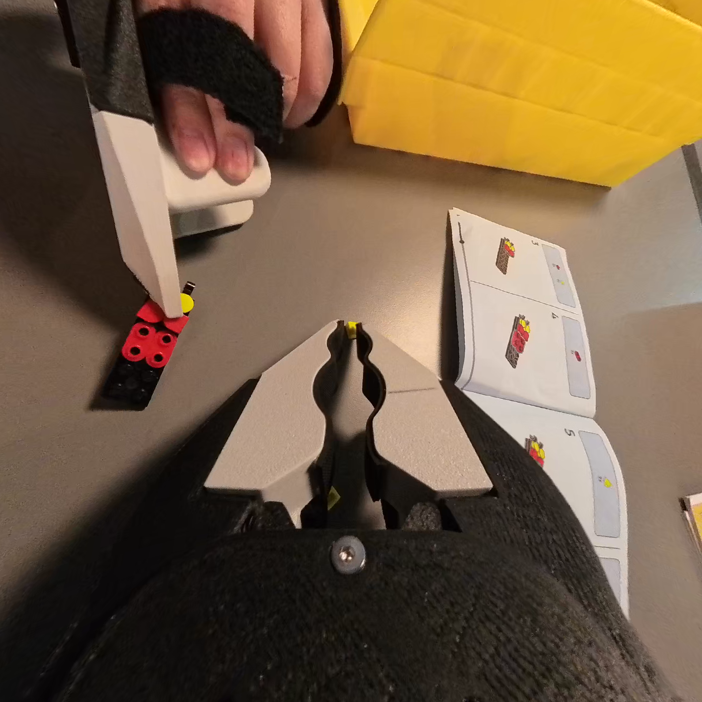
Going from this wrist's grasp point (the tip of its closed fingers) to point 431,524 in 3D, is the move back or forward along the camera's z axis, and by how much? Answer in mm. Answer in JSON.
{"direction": "back", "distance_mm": 96}

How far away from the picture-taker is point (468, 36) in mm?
144

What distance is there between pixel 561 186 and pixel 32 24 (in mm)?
373

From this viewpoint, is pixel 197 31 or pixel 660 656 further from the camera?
pixel 660 656

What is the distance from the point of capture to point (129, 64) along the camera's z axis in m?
0.088

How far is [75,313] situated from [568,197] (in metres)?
0.355

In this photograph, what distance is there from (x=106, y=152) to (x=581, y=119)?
0.893ft

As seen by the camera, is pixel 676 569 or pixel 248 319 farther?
pixel 676 569

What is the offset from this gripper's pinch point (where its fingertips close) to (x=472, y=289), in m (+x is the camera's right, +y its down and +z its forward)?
(0.075, -0.024, 0.027)

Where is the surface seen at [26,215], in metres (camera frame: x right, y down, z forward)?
(-0.144, -0.060, 0.130)

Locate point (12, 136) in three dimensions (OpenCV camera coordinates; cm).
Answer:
(-15.9, -10.1, 13.8)

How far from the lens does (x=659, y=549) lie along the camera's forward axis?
0.176 meters

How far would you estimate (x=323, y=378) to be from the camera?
3.92 inches

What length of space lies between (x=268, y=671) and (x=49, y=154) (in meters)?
0.216

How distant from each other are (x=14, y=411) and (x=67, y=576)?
6.2cm

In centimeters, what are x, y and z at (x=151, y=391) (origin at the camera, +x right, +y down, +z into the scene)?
(-8.2, 1.7, 12.1)

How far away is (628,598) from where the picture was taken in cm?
16.0

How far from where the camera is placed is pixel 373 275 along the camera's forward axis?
0.175 meters

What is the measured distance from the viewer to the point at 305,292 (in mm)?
159

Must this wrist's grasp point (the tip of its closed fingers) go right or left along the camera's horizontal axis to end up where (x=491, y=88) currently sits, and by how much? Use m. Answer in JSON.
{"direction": "right", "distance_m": 0.082}

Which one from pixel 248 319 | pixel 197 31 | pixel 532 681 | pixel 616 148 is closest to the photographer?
pixel 532 681

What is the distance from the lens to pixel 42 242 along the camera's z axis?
0.423 ft

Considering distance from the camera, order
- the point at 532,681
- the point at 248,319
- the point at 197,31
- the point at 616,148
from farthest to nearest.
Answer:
the point at 616,148, the point at 248,319, the point at 197,31, the point at 532,681

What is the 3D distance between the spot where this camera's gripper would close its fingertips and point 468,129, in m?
0.163

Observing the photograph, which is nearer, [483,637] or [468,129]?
[483,637]

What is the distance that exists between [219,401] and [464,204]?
0.211m

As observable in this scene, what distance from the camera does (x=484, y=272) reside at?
190mm
